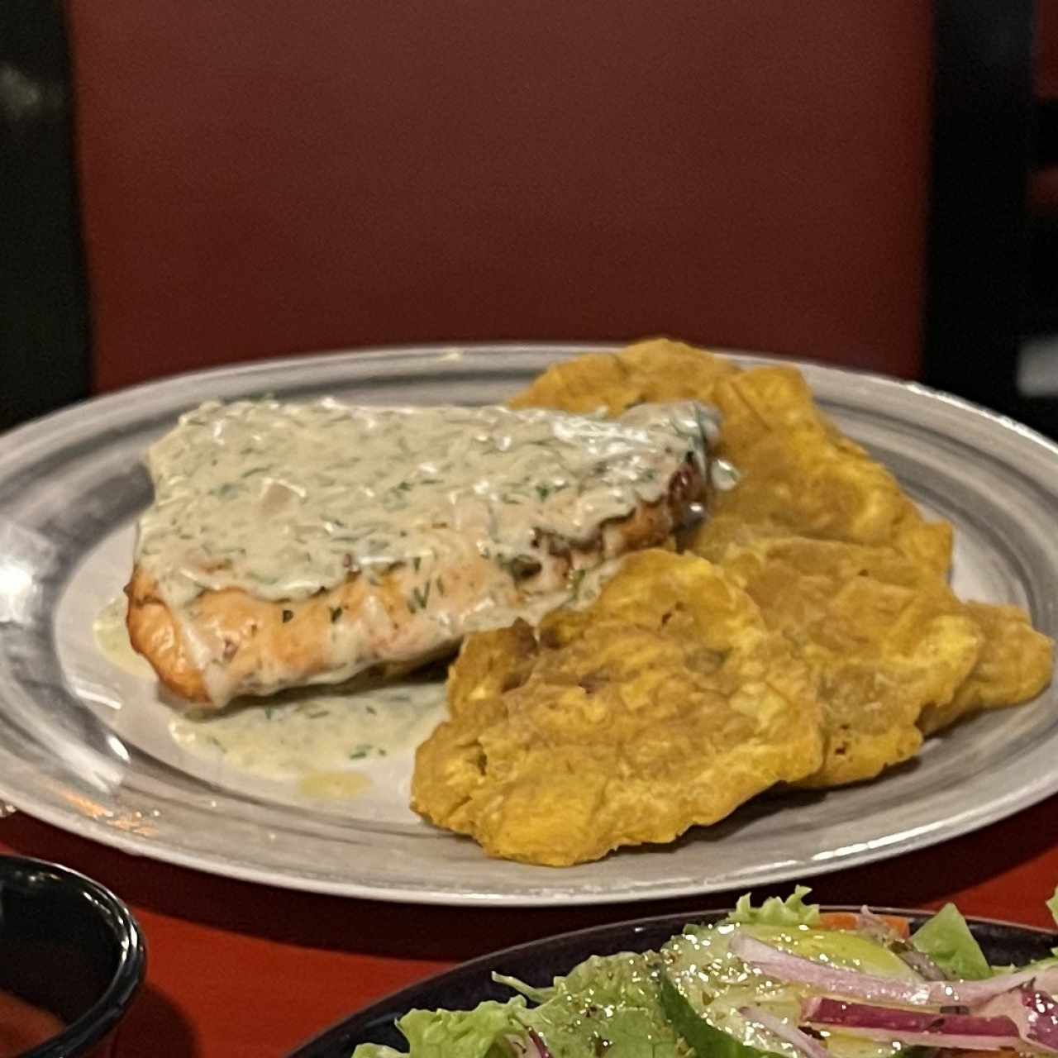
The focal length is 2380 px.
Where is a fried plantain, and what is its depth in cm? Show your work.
Location: (618, 718)
Edges: (412, 792), (796, 658)
Apparent size = sqrt((796 - 412)**2 + (792 - 658)**2) = 407 px
Real size ~ 9.3 cm
Distance = focal length * real size / apparent size = 2380 * 9.3 / 407 = 54.4 cm
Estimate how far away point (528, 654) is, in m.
0.582
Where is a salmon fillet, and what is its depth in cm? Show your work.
Location: (393, 588)
Edges: (126, 593), (706, 478)
Apparent size = sqrt((706 - 126)**2 + (593 - 478)**2) = 591 px
Real size ~ 15.1 cm
Distance = focal length * real size / apparent size = 2380 * 15.1 / 591 = 60.8 cm
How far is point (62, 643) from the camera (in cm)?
62.6
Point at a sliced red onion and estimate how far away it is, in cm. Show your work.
Location: (914, 1025)
Edges: (804, 1012), (1020, 1038)
Apparent size = sqrt((1020 - 804)**2 + (1038 - 1012)**2) = 218 px
Real size ~ 3.6 cm
Distance = focal length * real size / apparent size = 2380 * 3.6 / 218 = 39.3 cm
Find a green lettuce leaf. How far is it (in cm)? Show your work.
Location: (777, 910)
Edges: (724, 919), (818, 907)
Apparent size = sqrt((818 - 724)**2 + (919 - 907)**2) = 95 px
Real size ~ 1.7 cm
Distance = focal length * real size / apparent size = 2380 * 1.7 / 95 = 42.6 cm
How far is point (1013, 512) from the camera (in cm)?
66.7
